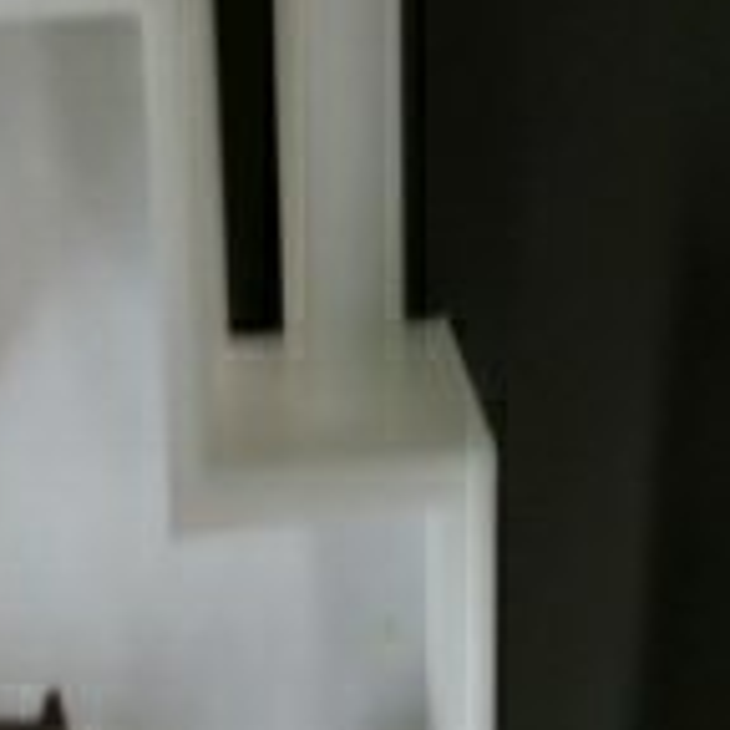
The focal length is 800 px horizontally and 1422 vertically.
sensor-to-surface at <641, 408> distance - 117 mm
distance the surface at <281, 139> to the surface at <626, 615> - 67 mm
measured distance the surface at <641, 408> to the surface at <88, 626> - 82 mm
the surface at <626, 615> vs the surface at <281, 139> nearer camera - the surface at <281, 139>
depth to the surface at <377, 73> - 89 mm
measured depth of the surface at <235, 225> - 107 mm
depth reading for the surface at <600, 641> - 123 mm
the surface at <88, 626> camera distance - 114 mm
